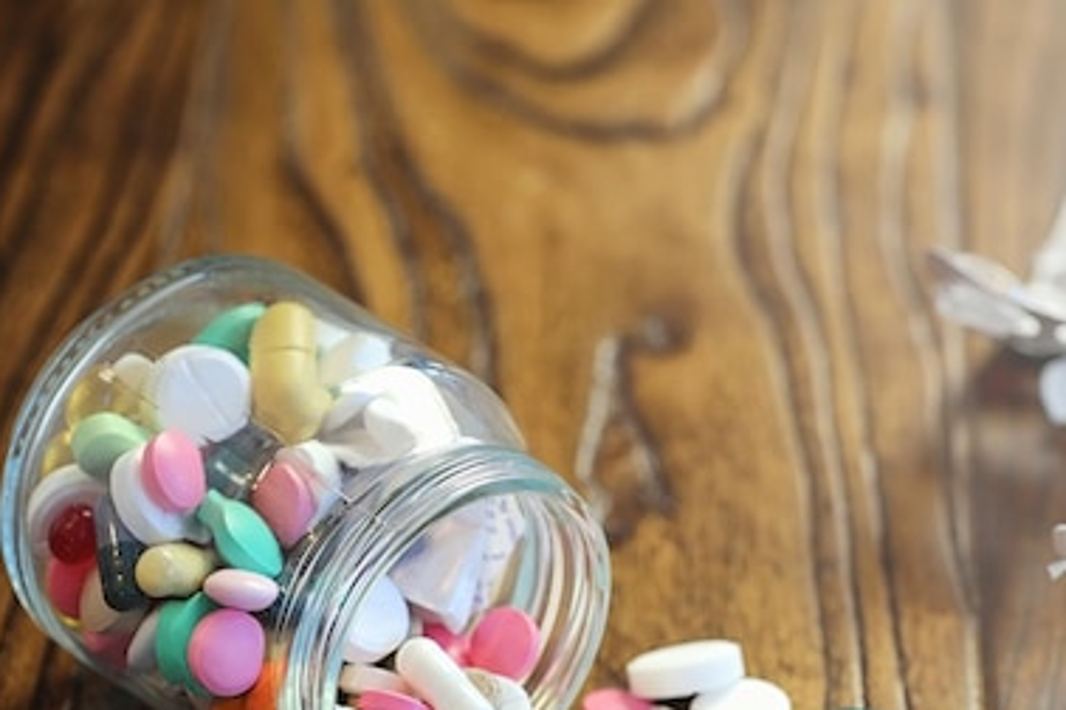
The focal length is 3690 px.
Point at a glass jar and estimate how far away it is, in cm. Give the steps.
Pixel: (289, 517)
Edges: (18, 415), (599, 640)
Size in the image = √((599 - 18)² + (640 - 415)²) = 623 px
Real size ≈ 8.0 cm
Distance from the camera = focal length × real size / size in the image = 3690 × 8.0 / 623 = 47.4 cm
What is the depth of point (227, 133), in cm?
62.0
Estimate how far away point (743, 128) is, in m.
0.620
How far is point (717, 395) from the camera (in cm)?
55.7
